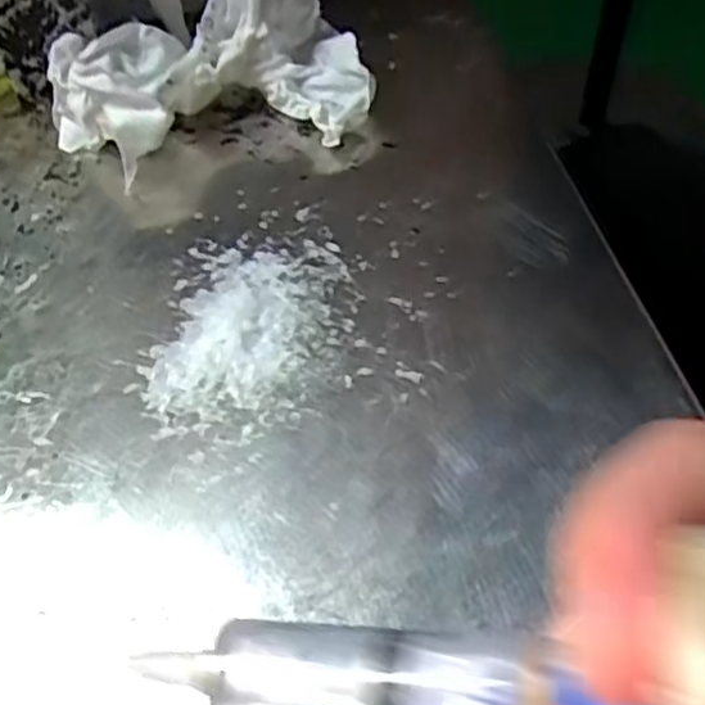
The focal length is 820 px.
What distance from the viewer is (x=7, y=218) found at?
295mm

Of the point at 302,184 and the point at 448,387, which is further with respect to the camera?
the point at 302,184

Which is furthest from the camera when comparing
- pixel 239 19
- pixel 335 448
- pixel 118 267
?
pixel 239 19

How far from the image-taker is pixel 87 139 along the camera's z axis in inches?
12.12

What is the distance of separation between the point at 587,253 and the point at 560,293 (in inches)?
0.80

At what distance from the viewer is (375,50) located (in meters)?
0.337

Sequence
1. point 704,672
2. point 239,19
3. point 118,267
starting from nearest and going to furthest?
point 704,672, point 118,267, point 239,19

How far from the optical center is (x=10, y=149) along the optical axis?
0.318 metres

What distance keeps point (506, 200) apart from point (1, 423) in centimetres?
17.9

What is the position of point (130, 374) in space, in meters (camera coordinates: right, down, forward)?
(-0.069, 0.007, 0.254)

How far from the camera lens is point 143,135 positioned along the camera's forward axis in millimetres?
288

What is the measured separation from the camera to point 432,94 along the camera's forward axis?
0.332 m

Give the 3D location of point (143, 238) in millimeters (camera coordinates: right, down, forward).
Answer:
(-74, -40, 288)

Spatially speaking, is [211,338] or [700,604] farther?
[211,338]

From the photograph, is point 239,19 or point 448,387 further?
point 239,19

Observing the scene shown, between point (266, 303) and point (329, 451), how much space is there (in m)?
0.057

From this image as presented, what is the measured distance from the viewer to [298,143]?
12.30 inches

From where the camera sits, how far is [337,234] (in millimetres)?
280

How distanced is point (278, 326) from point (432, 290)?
51 millimetres

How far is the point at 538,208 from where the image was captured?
0.927ft

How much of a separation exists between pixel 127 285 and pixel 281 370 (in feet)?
0.212

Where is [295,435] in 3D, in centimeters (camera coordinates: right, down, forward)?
(-1.6, 2.4, 23.8)

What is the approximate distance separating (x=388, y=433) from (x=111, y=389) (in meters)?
0.086
